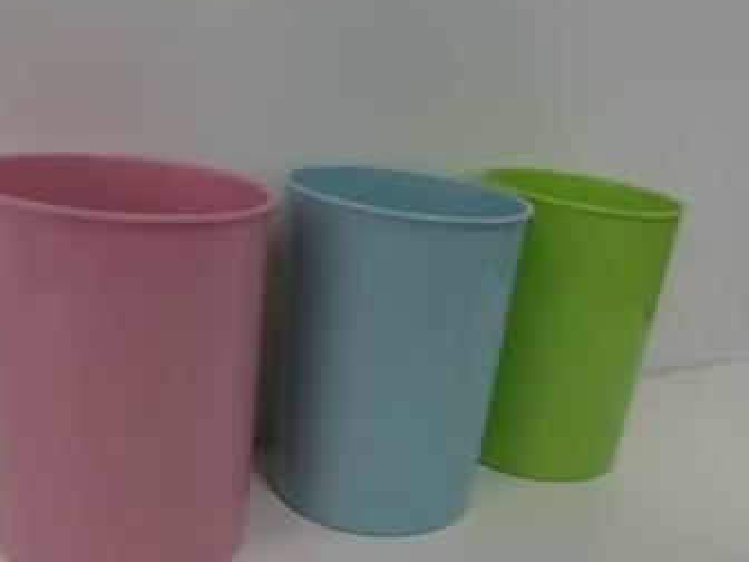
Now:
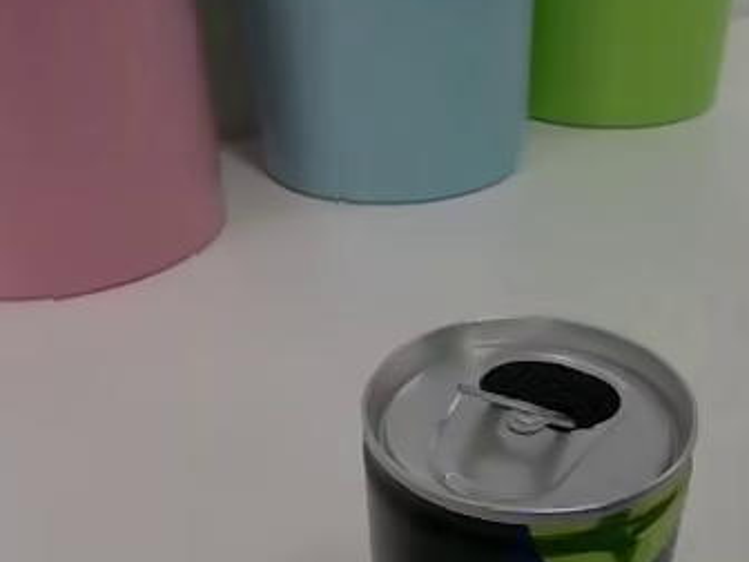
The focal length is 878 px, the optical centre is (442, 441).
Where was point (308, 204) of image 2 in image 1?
[309, 524]
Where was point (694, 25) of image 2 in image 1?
[604, 416]
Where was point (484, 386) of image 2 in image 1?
out of view
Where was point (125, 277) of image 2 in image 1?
out of view
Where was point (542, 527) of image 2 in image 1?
out of view
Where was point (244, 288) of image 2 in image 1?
out of view
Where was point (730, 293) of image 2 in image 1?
out of view
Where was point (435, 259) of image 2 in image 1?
out of view
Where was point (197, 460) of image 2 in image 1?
out of view
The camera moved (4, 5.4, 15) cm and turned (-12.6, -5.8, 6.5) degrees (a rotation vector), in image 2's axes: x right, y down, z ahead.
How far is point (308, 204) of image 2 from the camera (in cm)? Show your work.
Same point in image 1: (309, 524)
Lens distortion: small
With the camera's turn undone = (309, 524) rotated by (12.6, 5.8, -6.5) degrees = (398, 340)
Disparity in y = 340 − 204 = 136 px
Pixels from centre = 340 − 441 = -101 px
Depth = (focal length × move down − pixels from centre × move ahead) / disparity = (878 × 5.4 − (-101) × 15) / 136 = (4741.2 − (-1515)) / 136 = 6256.2 / 136 = 46.0 cm
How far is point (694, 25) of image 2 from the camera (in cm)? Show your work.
Same point in image 1: (604, 416)
Lens distortion: small
With the camera's turn undone = (604, 416) rotated by (12.6, 5.8, -6.5) degrees = (690, 191)
Disparity in y = 191 − 25 = 166 px
Pixels from centre = 191 − 441 = -250 px
Depth = (focal length × move down − pixels from centre × move ahead) / disparity = (878 × 5.4 − (-250) × 15) / 166 = (4741.2 − (-3750)) / 166 = 8491.2 / 166 = 51.2 cm
